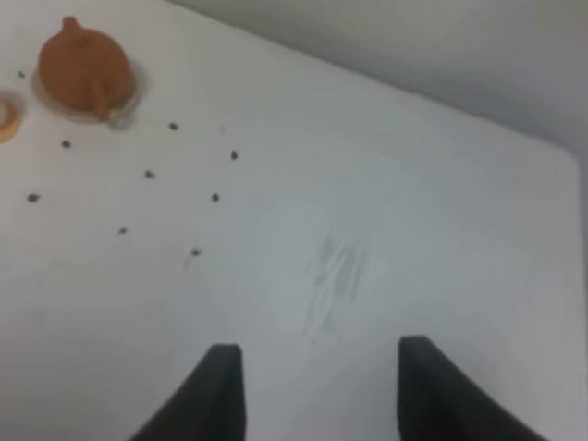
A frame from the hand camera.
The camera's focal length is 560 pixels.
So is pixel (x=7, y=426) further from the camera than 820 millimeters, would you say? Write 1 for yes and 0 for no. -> 0
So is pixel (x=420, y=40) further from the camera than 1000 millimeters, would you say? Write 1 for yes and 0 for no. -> 0
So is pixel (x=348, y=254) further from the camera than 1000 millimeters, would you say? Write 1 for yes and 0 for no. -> 0
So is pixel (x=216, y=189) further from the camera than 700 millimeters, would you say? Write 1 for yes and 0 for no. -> 0
